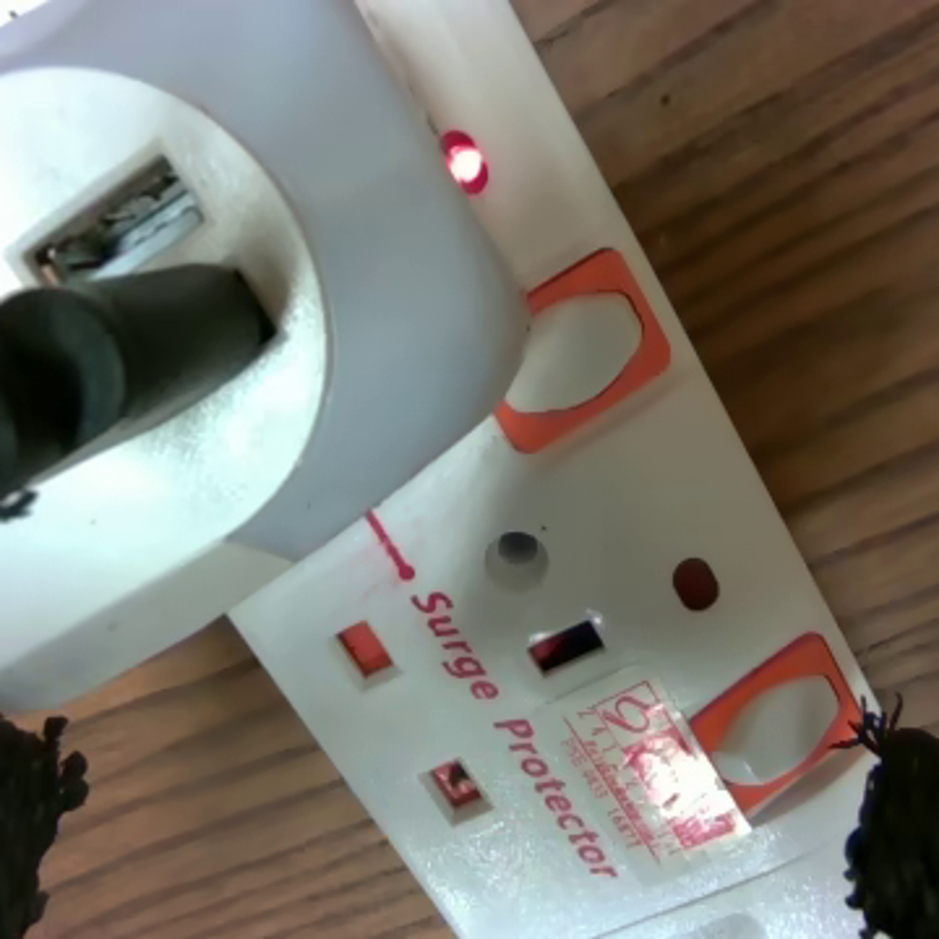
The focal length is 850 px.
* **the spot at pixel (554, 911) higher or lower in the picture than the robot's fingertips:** lower
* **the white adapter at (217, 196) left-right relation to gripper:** left
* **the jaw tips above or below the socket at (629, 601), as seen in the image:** below
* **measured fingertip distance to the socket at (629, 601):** 3 cm
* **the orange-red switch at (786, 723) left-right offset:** 4 cm right
